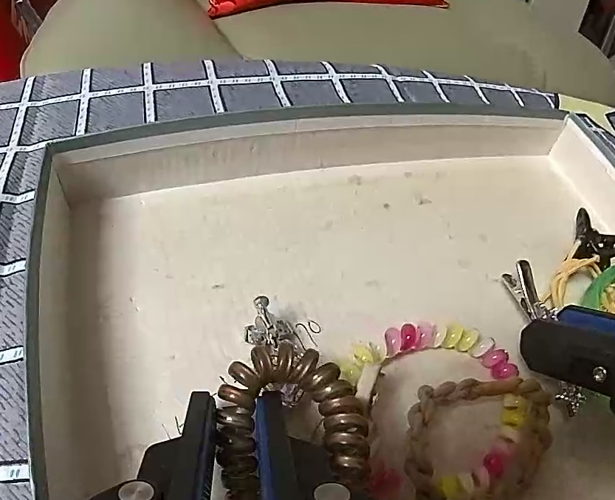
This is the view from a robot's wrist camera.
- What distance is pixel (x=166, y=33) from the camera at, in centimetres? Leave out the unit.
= 46.2
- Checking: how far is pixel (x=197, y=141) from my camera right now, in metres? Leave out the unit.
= 0.178
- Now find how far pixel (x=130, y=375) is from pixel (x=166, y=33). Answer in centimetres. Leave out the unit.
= 45.0
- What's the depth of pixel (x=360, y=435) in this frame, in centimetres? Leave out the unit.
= 11.8
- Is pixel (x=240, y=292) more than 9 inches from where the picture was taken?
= No.
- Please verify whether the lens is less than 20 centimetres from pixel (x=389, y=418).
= Yes.
